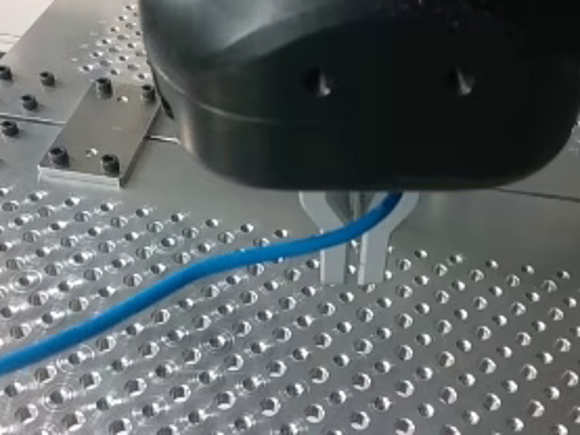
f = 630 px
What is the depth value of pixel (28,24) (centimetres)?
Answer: 171.1
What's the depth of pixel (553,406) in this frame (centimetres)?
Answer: 29.0
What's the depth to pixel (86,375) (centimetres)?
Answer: 28.4
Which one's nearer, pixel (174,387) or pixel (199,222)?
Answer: pixel (174,387)
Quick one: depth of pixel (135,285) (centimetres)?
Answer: 32.4
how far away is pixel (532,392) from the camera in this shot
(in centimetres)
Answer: 29.5
